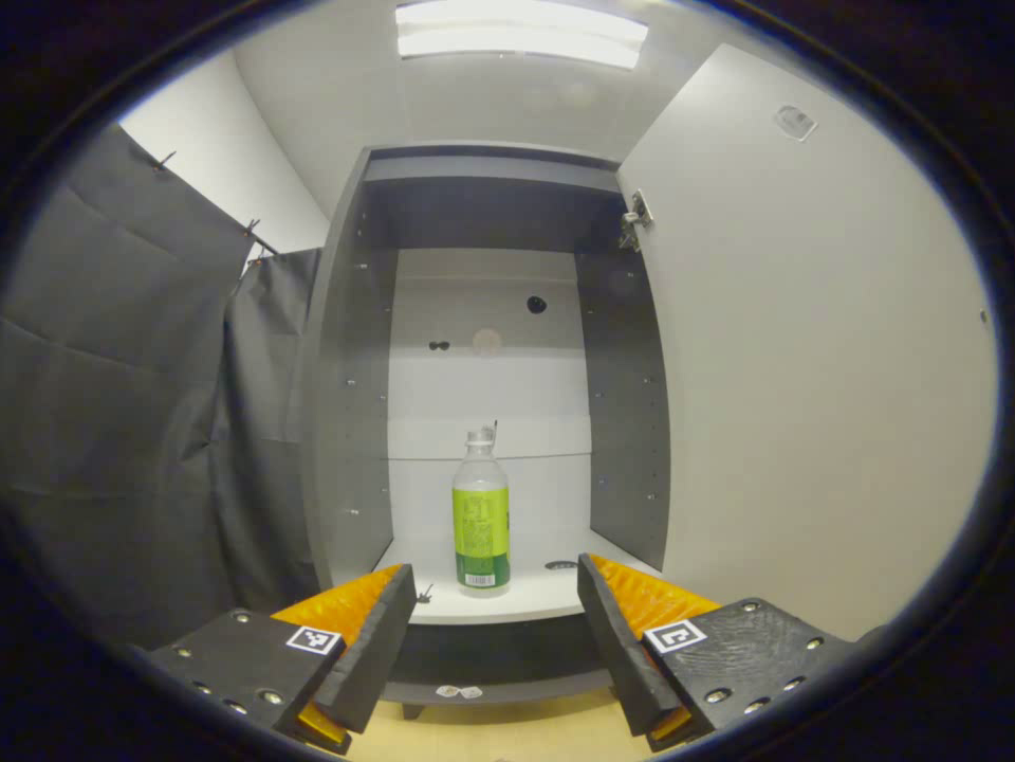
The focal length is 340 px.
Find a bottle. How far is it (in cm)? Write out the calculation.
Location: (481, 512)
Opposite edges: (451, 508), (509, 507)
Span in the image = √((509 − 451)² + (508 − 507)²) = 58 px
True span ≈ 6.3 cm
Distance = focal length × true span / span in the image = 340 × 6.3 / 58 = 36.9 cm
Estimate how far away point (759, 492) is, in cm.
18.7
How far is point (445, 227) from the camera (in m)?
0.551
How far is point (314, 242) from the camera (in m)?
2.372
